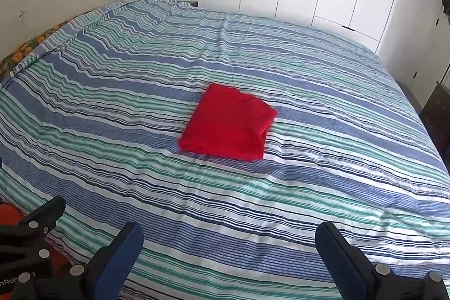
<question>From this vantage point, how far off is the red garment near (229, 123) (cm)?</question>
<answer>48.2 cm</answer>
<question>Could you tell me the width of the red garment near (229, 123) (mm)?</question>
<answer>179 mm</answer>
